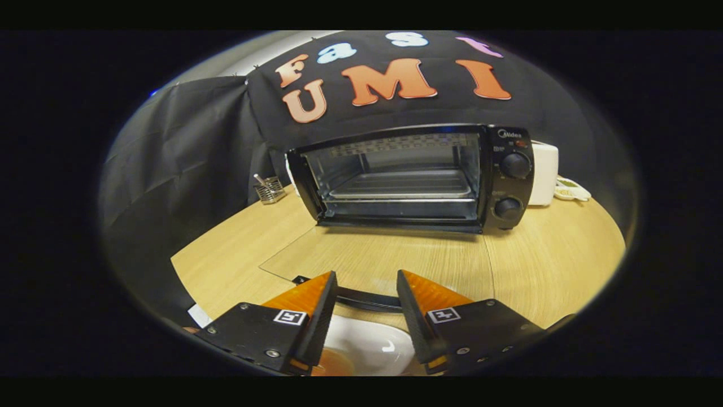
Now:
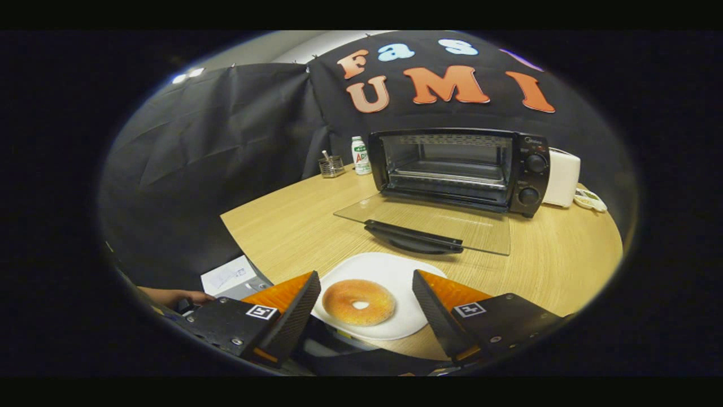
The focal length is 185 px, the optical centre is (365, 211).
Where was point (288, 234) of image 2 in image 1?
[228, 285]
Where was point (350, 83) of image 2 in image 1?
[286, 91]
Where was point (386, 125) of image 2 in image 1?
[326, 134]
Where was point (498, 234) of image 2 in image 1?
[474, 261]
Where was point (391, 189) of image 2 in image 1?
[330, 218]
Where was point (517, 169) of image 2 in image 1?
[489, 175]
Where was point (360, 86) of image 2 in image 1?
[296, 93]
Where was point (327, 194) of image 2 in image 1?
[267, 225]
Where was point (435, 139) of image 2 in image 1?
[375, 146]
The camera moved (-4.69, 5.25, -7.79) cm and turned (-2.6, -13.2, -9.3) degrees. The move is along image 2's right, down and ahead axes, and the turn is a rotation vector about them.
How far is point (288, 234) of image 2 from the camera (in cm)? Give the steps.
Same point in image 1: (228, 285)
Lens distortion: too large to triangulate
Depth by eye ~ 40.1 cm
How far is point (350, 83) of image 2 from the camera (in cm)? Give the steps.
Same point in image 1: (286, 91)
Lens distortion: too large to triangulate
Depth by eye ~ 90.0 cm
